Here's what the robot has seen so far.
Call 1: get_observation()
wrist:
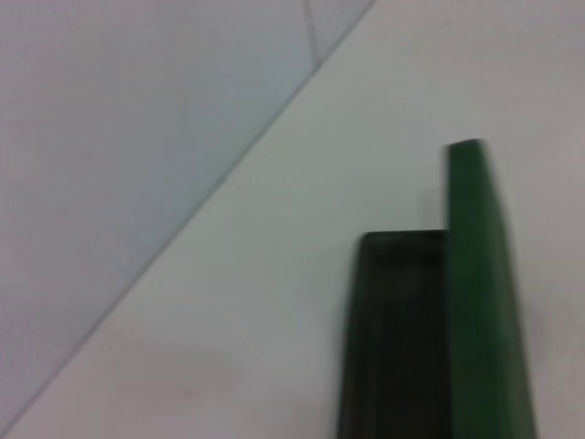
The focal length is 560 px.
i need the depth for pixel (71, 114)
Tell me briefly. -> Approximately 28.4 cm.
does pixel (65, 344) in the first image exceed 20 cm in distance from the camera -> Yep.
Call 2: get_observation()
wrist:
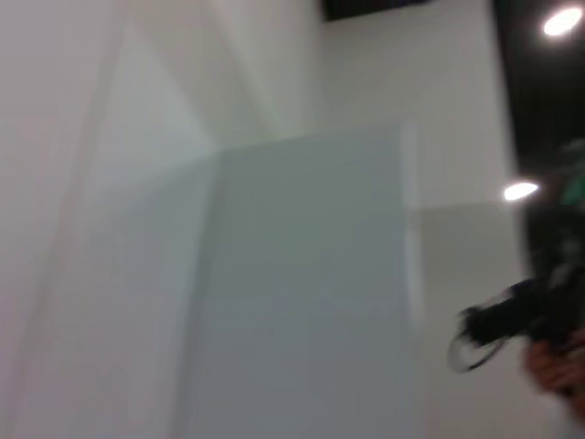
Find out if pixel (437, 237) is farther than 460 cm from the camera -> Nope.
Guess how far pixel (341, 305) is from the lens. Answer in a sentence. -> It's about 95.8 cm away.
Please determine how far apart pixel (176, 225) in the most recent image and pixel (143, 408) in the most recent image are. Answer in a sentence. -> It's about 31.9 cm.
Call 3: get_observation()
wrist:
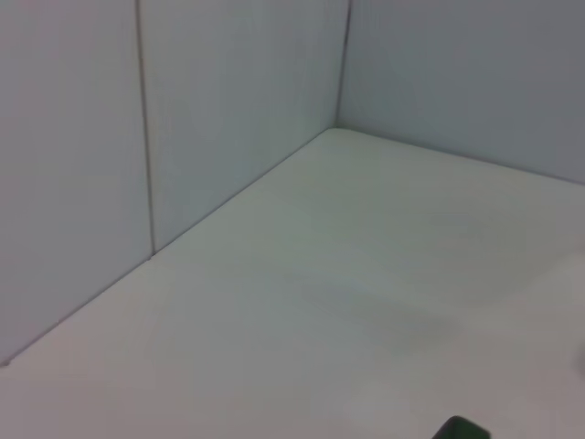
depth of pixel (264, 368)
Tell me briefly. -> About 35.4 cm.
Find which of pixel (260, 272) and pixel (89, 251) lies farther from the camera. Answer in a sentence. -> Pixel (260, 272) is further away.
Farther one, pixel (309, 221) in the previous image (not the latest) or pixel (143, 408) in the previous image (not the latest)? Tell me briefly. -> Pixel (309, 221) in the previous image (not the latest), I'd say.
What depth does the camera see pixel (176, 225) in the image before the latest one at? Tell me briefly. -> Roughly 100.7 cm.
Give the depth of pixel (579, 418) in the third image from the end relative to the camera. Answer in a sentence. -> It's roughly 23.6 cm from the lens.
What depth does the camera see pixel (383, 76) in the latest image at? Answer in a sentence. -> I'd estimate 70.6 cm.
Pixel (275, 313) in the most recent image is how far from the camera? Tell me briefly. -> 40.1 cm from the camera.
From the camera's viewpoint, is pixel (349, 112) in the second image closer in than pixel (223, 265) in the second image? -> Nope.
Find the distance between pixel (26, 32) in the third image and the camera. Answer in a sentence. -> The camera is 29.2 cm from pixel (26, 32) in the third image.
